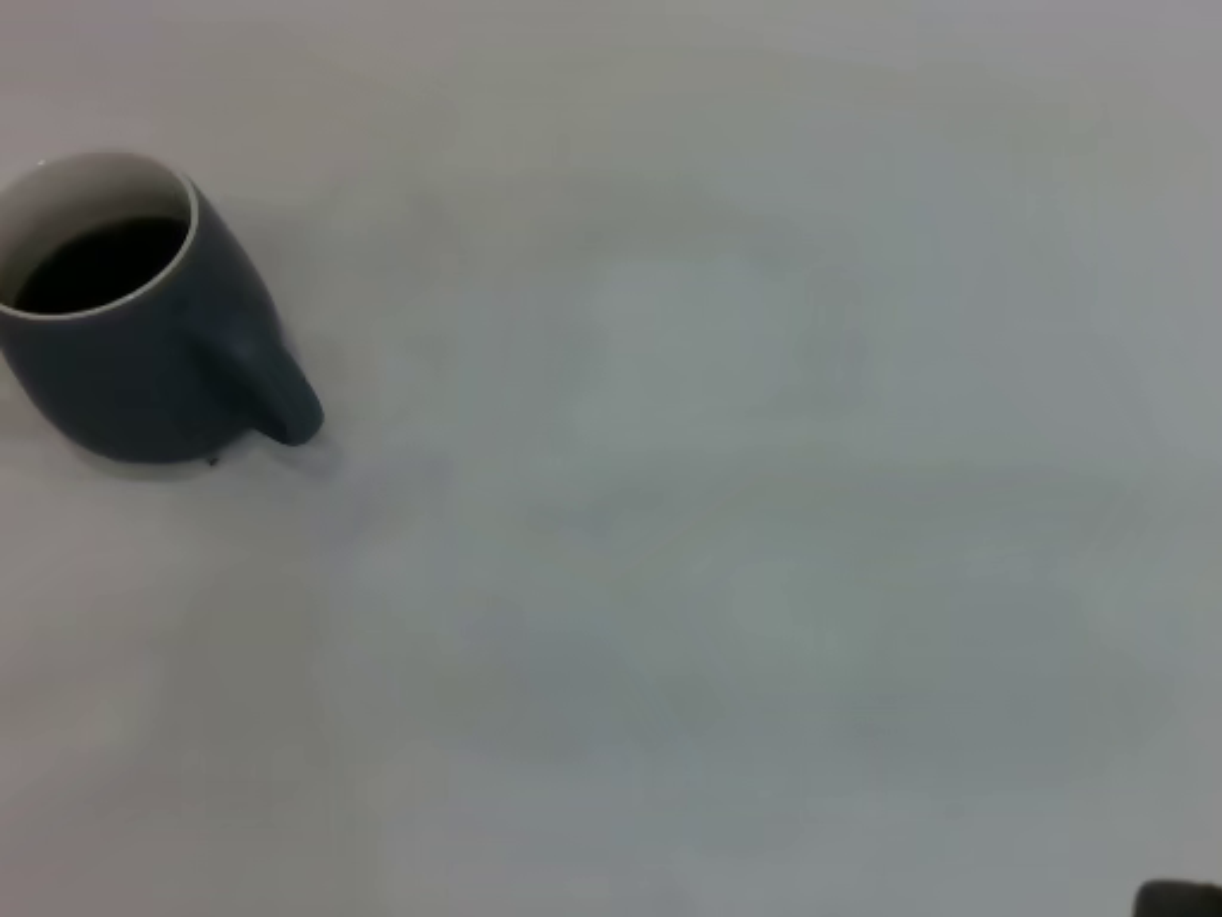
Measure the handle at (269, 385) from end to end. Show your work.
Physical size ≈ 5.0 cm
Edge pixels: (226, 324), (306, 438)
Size in the image = √((306 − 226)² + (438 − 324)²) = 139 px
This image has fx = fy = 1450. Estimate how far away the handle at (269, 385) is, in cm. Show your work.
Distance = focal length × physical size ÷ size in the image = 1450 × 5.0 ÷ 139 = 52.2 cm
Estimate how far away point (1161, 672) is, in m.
0.505
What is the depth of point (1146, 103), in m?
0.630
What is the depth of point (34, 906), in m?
0.459
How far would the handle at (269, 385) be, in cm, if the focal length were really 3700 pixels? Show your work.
Distance = focal length × physical size ÷ size in the image = 3700 × 5.0 ÷ 139 = 133.1 cm
